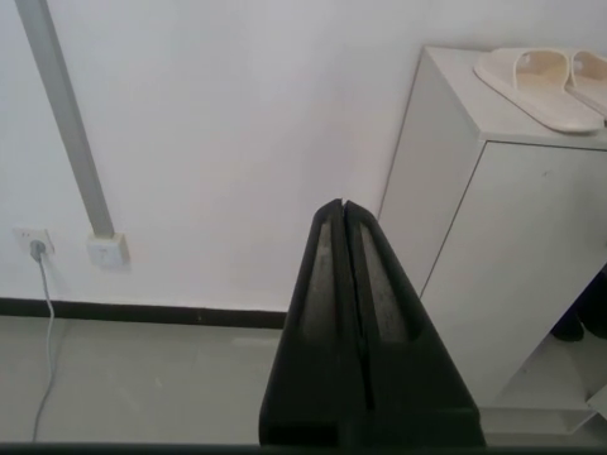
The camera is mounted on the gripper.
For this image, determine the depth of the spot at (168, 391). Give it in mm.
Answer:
973 mm from the camera.
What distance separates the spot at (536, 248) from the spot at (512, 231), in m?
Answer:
It comes to 0.060 m.
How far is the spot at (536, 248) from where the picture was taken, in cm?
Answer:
I'd say 57.0 cm.
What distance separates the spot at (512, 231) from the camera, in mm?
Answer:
About 544 mm from the camera.
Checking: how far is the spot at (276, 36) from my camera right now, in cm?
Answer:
66.0 cm.
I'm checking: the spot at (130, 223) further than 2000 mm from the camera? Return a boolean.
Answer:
False
